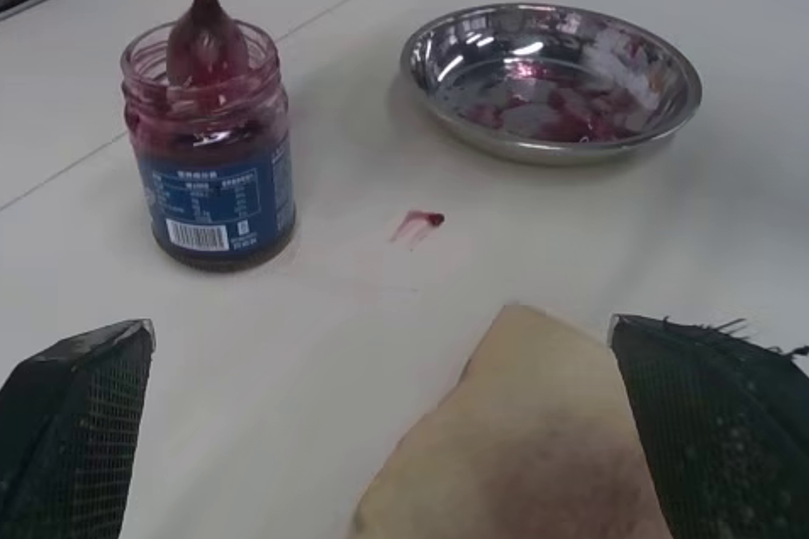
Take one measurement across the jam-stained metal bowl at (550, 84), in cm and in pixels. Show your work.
Actual span ≈ 13.3 cm
Opposite edges: (414, 84), (701, 84)
Span in pixels = 701 - 414 = 287 px
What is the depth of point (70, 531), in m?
0.071
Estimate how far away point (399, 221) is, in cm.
28.7
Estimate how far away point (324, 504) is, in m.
0.199
